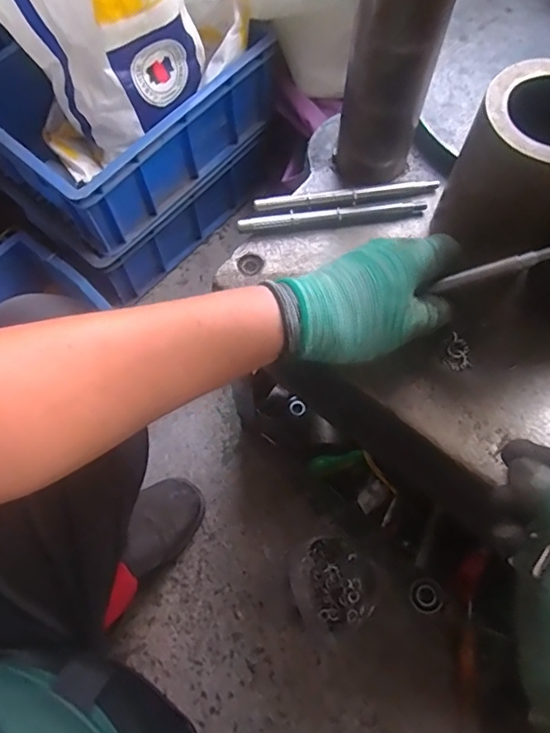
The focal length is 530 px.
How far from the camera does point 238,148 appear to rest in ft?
2.86

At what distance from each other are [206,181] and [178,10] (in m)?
0.24

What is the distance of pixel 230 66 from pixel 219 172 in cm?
16.8

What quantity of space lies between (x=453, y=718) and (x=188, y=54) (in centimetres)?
97.6

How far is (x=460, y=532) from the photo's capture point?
2.334 feet

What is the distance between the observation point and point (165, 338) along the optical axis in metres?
0.32

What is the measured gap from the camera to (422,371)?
16.09 inches

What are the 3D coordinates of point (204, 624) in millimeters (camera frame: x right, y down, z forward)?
(-100, 366, 747)

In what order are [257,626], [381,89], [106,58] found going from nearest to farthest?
[381,89]
[106,58]
[257,626]

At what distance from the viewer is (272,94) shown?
83.3cm

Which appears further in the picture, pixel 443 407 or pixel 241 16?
pixel 241 16

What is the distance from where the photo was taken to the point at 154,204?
80.0 centimetres

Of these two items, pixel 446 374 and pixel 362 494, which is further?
pixel 362 494

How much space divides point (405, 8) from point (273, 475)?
2.073ft

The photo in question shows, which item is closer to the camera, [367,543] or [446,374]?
[446,374]

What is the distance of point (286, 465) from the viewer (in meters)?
0.82

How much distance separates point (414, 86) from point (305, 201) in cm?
12.0

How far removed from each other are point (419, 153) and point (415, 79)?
0.342 ft

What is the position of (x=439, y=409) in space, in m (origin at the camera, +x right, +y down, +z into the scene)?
(0.125, 0.032, 0.400)

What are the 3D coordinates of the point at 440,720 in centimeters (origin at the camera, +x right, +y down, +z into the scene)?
(21.9, 46.7, 69.6)

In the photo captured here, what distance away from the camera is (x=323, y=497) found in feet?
2.64

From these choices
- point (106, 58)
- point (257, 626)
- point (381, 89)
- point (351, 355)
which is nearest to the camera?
point (351, 355)

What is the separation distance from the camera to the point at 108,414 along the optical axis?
323mm
